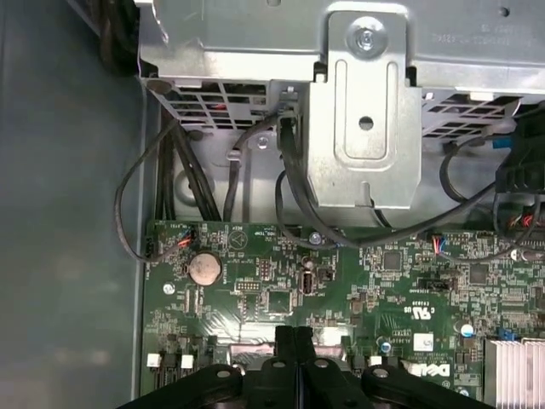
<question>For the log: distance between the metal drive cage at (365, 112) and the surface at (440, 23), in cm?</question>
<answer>around 5.2 centimeters</answer>
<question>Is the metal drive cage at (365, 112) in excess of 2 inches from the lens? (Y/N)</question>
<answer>Y</answer>
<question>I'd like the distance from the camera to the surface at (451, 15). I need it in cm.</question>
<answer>around 14.5 centimeters</answer>
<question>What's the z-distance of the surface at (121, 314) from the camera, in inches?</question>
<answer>around 7.6 inches</answer>
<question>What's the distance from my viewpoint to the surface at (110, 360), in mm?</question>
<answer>around 179 millimeters</answer>
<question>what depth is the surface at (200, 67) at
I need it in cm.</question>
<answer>around 14.3 centimeters</answer>
